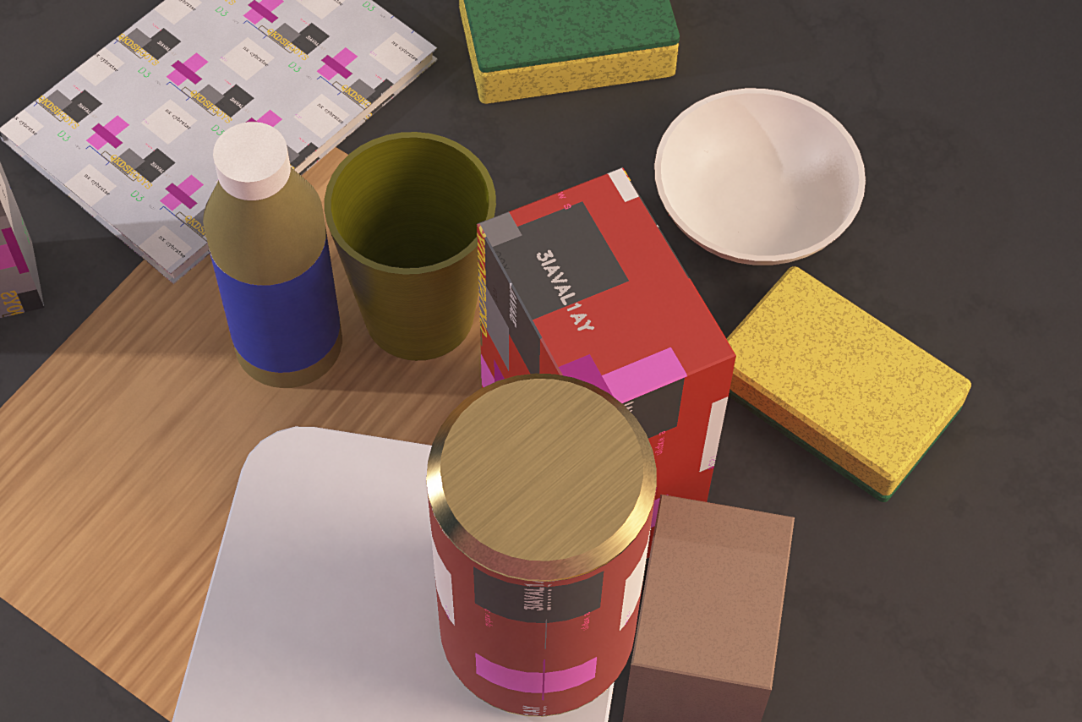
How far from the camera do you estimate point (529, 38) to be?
0.97 meters

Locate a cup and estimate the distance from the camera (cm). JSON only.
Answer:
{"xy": [411, 226], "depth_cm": 90.6}

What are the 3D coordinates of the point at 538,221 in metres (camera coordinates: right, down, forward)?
(-0.001, -0.054, 0.752)

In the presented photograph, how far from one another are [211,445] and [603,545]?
1.276ft

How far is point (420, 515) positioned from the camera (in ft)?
2.21

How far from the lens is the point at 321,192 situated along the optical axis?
957 mm

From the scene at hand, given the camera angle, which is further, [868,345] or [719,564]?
[868,345]

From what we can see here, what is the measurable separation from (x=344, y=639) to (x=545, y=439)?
5.50 inches

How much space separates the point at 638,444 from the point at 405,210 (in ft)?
1.21

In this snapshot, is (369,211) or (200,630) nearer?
(200,630)

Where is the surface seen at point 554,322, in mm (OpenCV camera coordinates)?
(5, -15, 730)

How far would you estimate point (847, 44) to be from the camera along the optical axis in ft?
3.31

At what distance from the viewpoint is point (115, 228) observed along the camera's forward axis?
94.2cm

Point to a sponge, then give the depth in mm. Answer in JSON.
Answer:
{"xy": [842, 383], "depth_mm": 878}

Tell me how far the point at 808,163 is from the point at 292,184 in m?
0.29

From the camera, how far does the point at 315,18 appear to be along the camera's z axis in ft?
3.28

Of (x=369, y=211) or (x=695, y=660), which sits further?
(x=369, y=211)

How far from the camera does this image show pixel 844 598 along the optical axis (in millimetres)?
853

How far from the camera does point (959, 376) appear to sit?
2.890 ft
